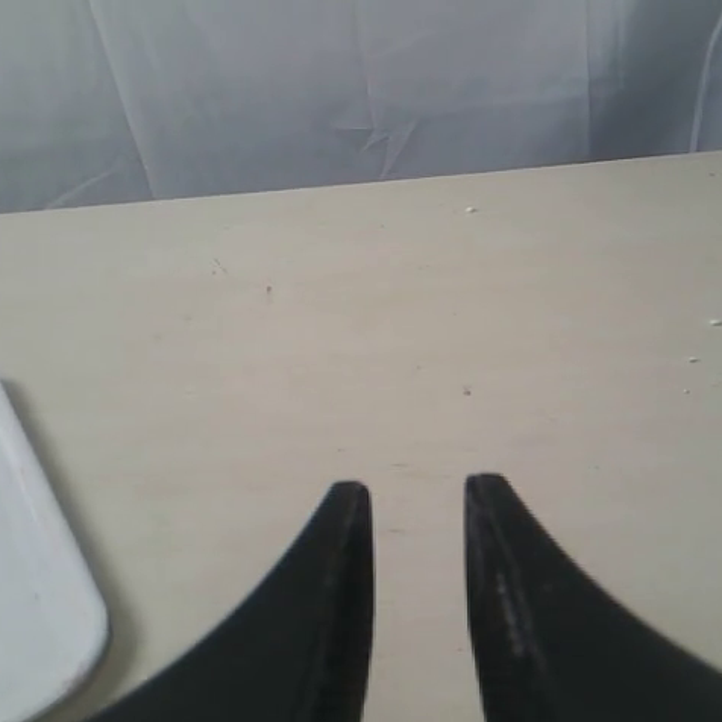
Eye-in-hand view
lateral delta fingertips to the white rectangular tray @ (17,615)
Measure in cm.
Looks like 15.6 centimeters left.
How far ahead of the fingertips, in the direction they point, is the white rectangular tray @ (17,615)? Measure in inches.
Approximately 5.6 inches.
